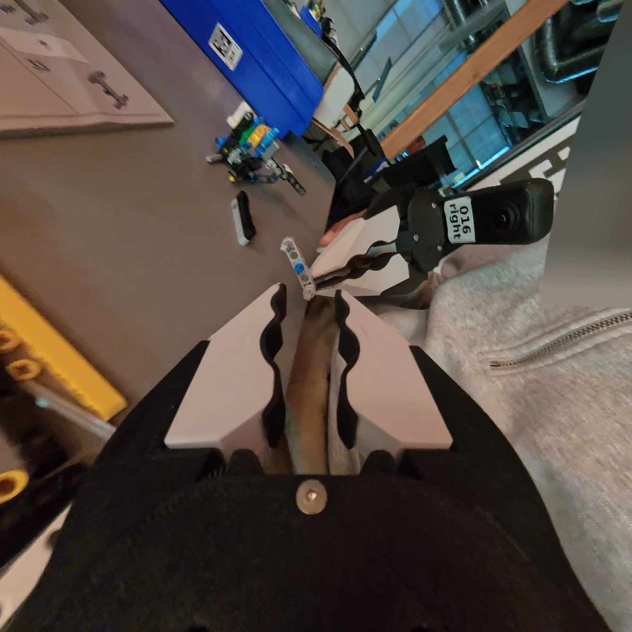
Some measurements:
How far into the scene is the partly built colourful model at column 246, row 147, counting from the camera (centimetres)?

Roughly 24.7 centimetres from the viewpoint.

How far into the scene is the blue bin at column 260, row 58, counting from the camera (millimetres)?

Around 389 millimetres.

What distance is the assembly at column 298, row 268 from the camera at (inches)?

I'd say 6.6 inches.

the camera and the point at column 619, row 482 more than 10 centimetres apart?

yes

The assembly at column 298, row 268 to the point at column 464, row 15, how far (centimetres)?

About 679.7 centimetres.

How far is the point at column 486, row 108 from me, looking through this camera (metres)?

Its depth is about 4.933 metres.

